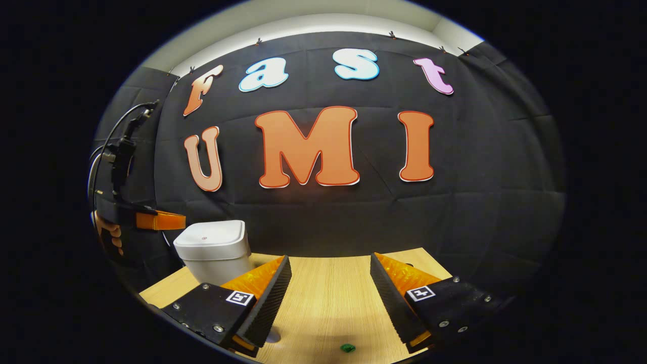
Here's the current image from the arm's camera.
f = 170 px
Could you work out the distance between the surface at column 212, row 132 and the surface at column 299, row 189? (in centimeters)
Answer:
50.8 centimeters
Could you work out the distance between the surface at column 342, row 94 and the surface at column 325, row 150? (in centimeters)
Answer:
26.3 centimeters
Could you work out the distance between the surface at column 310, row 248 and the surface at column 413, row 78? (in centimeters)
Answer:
100.4 centimeters
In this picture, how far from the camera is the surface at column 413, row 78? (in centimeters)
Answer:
49.1 centimeters
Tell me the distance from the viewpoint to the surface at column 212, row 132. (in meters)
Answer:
0.571 meters
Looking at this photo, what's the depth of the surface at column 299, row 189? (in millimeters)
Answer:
617 millimeters
